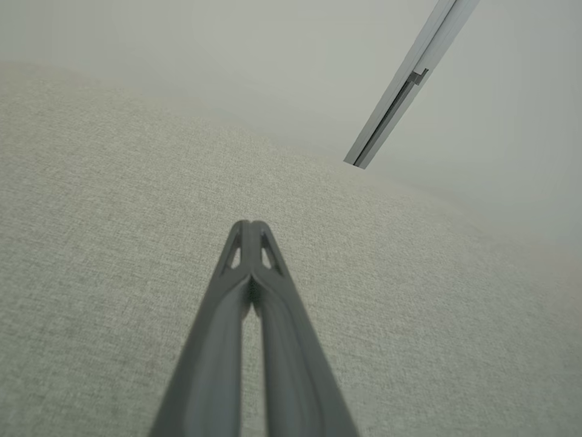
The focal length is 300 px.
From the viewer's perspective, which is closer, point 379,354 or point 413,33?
point 379,354

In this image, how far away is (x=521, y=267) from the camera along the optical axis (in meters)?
0.390

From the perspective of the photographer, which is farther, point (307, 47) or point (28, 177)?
point (307, 47)

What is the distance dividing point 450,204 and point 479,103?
35.8 centimetres

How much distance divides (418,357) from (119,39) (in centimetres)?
76.4

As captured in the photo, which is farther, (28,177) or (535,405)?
(535,405)

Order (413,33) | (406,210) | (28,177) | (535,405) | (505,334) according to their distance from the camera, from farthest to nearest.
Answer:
1. (413,33)
2. (406,210)
3. (505,334)
4. (535,405)
5. (28,177)

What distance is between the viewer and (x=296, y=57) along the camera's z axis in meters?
0.621

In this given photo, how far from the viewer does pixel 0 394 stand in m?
0.106

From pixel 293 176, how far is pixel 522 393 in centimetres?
26.2

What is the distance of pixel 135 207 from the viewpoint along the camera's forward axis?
205 mm

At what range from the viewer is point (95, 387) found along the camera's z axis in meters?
0.123

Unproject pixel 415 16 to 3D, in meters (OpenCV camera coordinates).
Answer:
(0.243, -0.394, 0.582)

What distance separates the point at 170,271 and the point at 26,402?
0.090 m

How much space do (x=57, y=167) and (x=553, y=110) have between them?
0.930 metres

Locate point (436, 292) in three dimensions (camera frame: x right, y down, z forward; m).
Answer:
(0.126, 0.064, 0.272)

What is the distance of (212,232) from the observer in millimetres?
218

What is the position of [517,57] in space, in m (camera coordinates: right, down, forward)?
(0.465, -0.331, 0.629)

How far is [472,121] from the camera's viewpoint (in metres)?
0.713

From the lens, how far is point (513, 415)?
210 millimetres

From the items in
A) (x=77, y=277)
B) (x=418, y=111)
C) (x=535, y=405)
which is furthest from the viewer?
(x=418, y=111)

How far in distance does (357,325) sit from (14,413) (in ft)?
0.619

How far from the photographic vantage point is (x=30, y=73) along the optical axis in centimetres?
31.3
